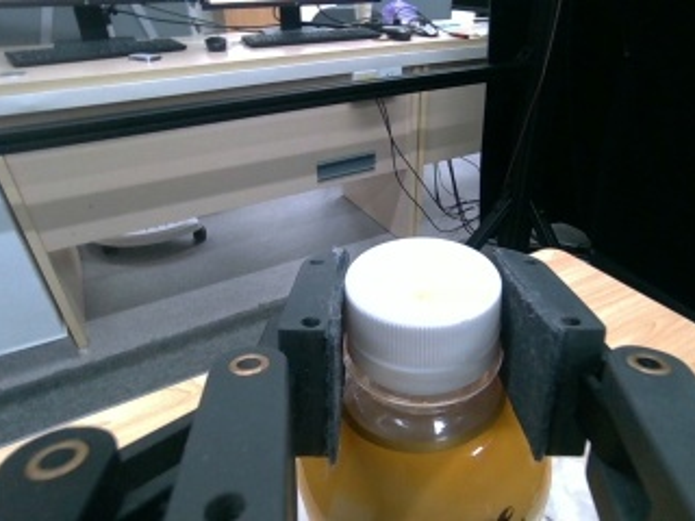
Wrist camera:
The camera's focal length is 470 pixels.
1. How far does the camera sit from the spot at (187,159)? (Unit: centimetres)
approximately 132.1 centimetres
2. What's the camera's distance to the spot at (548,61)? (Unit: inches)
approximately 49.3 inches
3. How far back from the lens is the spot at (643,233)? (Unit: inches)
approximately 53.8 inches
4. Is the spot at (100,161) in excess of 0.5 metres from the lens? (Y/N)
Y
